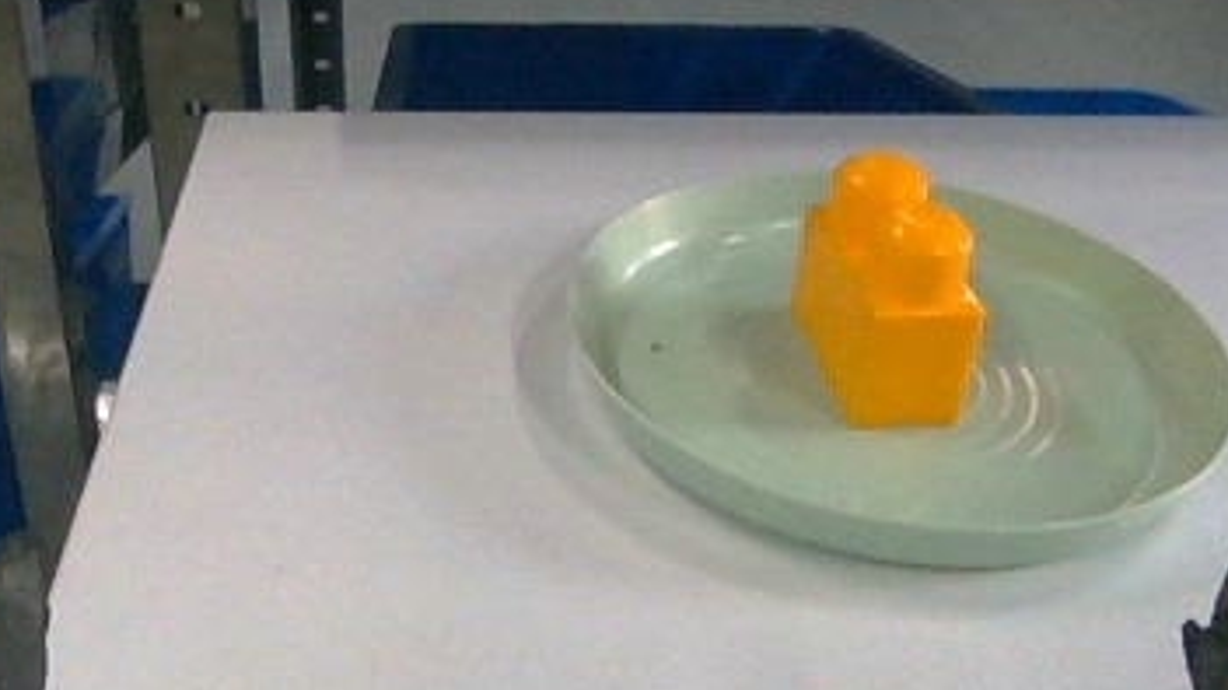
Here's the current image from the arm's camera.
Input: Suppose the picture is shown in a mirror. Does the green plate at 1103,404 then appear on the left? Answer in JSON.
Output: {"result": "yes"}
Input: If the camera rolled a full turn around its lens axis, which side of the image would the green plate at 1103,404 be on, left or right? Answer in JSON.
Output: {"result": "right"}
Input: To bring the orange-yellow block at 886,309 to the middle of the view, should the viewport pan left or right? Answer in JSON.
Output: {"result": "right"}
